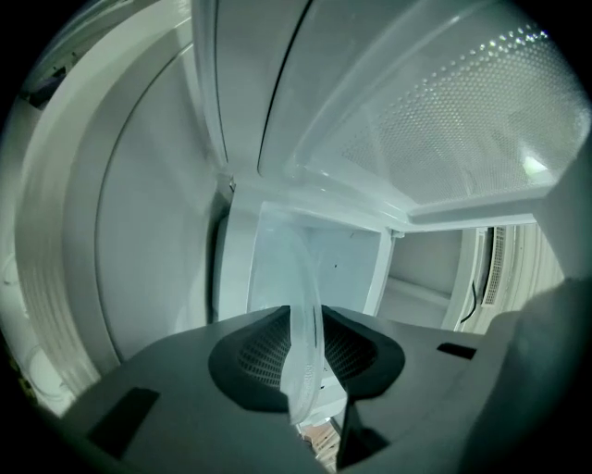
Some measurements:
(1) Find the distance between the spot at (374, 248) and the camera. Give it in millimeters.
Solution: 196mm
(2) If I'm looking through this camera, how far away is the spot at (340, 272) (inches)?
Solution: 9.6in
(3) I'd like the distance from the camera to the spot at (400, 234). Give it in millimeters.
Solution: 178mm
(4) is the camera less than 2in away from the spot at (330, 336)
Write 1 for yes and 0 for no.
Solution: 0
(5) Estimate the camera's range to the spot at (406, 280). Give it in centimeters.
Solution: 27.8cm
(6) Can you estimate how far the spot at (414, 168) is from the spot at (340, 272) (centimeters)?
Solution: 20.3cm
